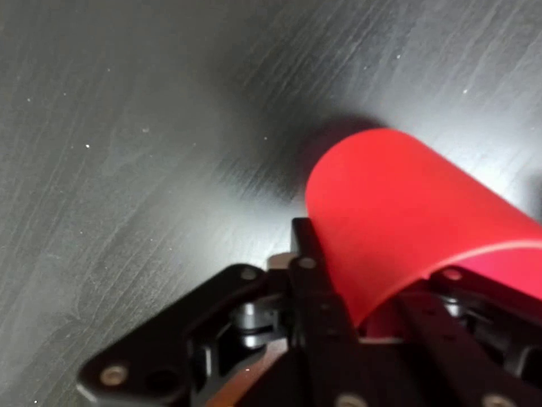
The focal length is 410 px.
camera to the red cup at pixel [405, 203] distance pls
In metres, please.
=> The camera is 0.132 metres from the red cup at pixel [405, 203].
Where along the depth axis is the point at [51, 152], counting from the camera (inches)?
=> Roughly 7.7 inches.
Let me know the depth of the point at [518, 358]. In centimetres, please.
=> About 10.6 centimetres from the camera.
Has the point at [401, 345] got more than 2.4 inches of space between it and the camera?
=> Yep
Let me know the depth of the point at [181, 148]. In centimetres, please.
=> I'd estimate 19.6 centimetres.
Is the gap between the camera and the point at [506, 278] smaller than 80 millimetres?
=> Nope
